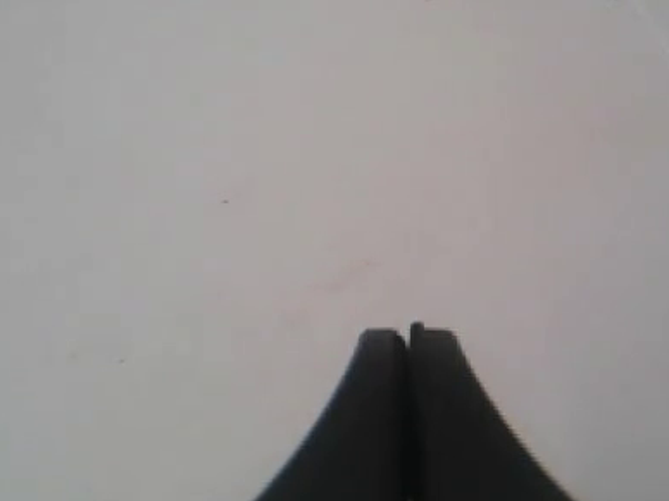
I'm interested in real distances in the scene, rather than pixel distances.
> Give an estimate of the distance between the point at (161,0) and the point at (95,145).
~0.115 meters.
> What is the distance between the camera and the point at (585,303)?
~0.273 meters.
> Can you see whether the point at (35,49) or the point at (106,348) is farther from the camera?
The point at (35,49).
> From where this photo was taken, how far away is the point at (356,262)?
~0.299 meters.
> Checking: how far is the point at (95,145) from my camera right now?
~0.365 meters.
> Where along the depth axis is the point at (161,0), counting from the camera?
~0.442 meters.
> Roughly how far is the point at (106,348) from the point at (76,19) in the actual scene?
~0.218 meters.
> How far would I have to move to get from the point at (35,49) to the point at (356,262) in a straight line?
~0.225 meters.
